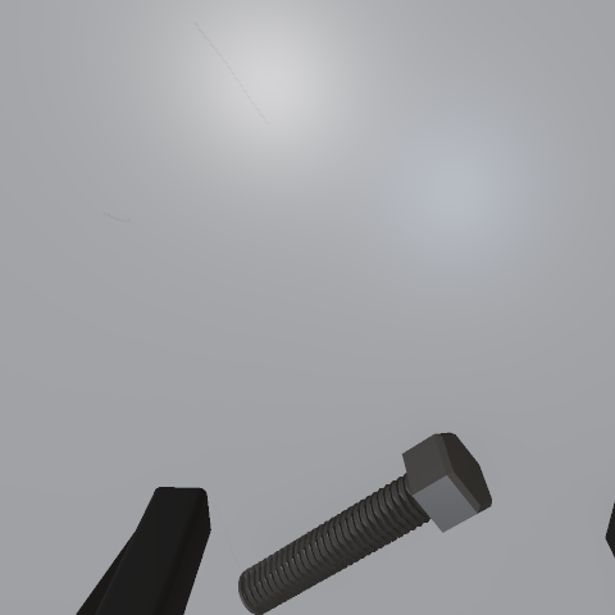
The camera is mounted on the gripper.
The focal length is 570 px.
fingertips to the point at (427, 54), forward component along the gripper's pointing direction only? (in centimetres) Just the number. 2.3
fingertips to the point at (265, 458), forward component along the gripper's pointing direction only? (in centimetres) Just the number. 1.7
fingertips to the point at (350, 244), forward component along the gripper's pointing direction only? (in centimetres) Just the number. 2.0
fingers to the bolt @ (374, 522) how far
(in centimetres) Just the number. 0.7
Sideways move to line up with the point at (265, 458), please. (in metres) left 0.030
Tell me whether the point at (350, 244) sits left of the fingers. yes
